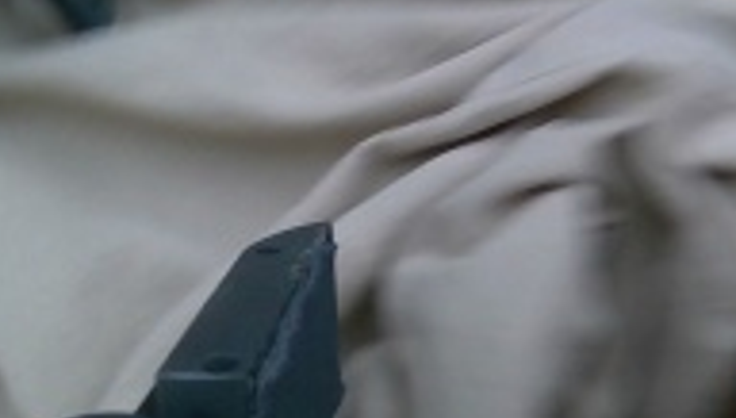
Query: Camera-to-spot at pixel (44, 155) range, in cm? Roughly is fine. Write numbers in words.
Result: Twenty-three centimetres.
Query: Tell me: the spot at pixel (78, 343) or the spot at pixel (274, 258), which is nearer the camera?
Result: The spot at pixel (274, 258).
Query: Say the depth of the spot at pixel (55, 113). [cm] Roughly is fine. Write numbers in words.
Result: Twenty-three centimetres.
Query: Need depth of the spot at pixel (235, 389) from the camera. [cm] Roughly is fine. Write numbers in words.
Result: Seven centimetres.
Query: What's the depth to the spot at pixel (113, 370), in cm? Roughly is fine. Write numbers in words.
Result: Twenty centimetres.
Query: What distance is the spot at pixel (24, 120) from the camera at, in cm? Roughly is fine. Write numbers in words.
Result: Twenty-three centimetres.
